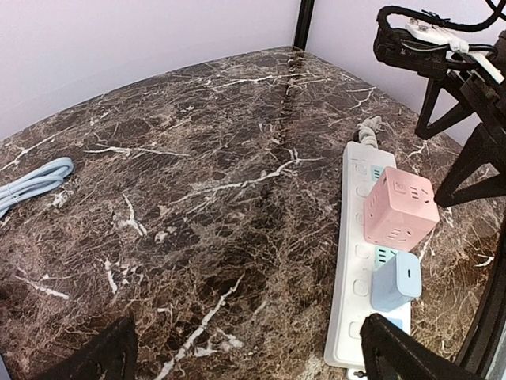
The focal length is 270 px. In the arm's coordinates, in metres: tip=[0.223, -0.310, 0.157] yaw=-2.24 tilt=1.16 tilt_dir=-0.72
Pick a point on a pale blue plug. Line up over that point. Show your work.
Pale blue plug: pixel (398, 280)
Spot straight below the gripper: (233, 368)
Error right in the image ≈ 0.126 m
Error up in the image ≈ 0.050 m
Image right, in the arm's axes = (cos(yaw), sin(yaw)) = (cos(-2.24), sin(-2.24)) = (-0.620, -0.784)
Image up, in the arm's axes = (-sin(yaw), cos(yaw)) = (0.784, -0.620)
Move = error right × image right + error up × image up = 0.126 × (-0.620, -0.784) + 0.050 × (0.784, -0.620) = (-0.039, -0.130) m
Goal = tip + move = (0.223, -0.310) + (-0.039, -0.130) = (0.184, -0.440) m
Distance to move = √((-0.039)² + (-0.130)²) = 0.136 m
Already lined up (within 0.02 m)? 0.136 ≥ 0.02, so no
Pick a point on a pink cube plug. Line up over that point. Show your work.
Pink cube plug: pixel (401, 214)
Spot straight below the gripper: (233, 368)
Error right in the image ≈ 0.144 m
Error up in the image ≈ 0.109 m
Image right, in the arm's axes = (cos(yaw), sin(yaw)) = (cos(-2.24), sin(-2.24)) = (-0.620, -0.784)
Image up, in the arm's axes = (-sin(yaw), cos(yaw)) = (0.784, -0.620)
Move = error right × image right + error up × image up = 0.144 × (-0.620, -0.784) + 0.109 × (0.784, -0.620) = (-0.004, -0.180) m
Goal = tip + move = (0.223, -0.310) + (-0.004, -0.180) = (0.219, -0.490) m
Distance to move = √((-0.004)² + (-0.180)²) = 0.180 m
Already lined up (within 0.02 m)? 0.180 ≥ 0.02, so no
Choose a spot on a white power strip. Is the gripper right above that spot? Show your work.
White power strip: pixel (364, 162)
Spot straight below the gripper: (233, 368)
Error right in the image ≈ 0.171 m
Error up in the image ≈ 0.240 m
Image right, in the arm's axes = (cos(yaw), sin(yaw)) = (cos(-2.24), sin(-2.24)) = (-0.620, -0.784)
Image up, in the arm's axes = (-sin(yaw), cos(yaw)) = (0.784, -0.620)
Move = error right × image right + error up × image up = 0.171 × (-0.620, -0.784) + 0.240 × (0.784, -0.620) = (0.082, -0.283) m
Goal = tip + move = (0.223, -0.310) + (0.082, -0.283) = (0.305, -0.593) m
Distance to move = √(0.082² + (-0.283)²) = 0.295 m
Lined up (within 0.02 m)? 0.295 ≥ 0.02, so no
